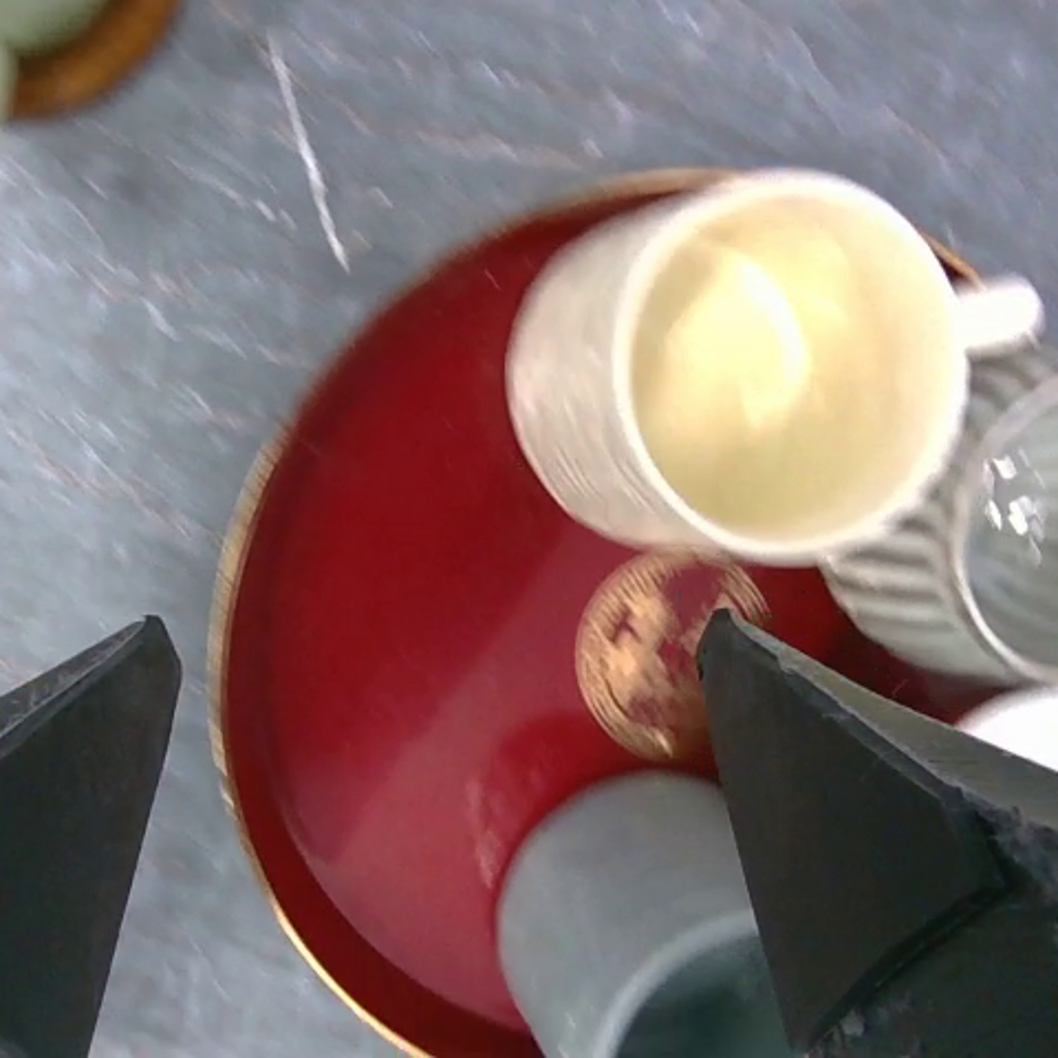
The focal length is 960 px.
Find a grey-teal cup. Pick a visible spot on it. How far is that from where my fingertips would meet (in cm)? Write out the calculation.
Where the fingertips would meet: pixel (436, 640), depth ~ 15.0 cm
Grey-teal cup: pixel (1045, 578), depth ~ 30.6 cm
Ahead = object depth - fingertip depth = 30.6 - 15.0 = 15.6 cm
Right of the fingertips ~ 19.5 cm
Down from the fingertips ~ -0.2 cm
Distance = sqrt(ahead**2 + right**2 + down**2) = sqrt(15.6**2 + 19.5**2 + (-0.2)**2) = 25.0 cm
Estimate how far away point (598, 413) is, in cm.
22.9
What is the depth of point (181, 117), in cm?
27.7
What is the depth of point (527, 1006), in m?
0.290
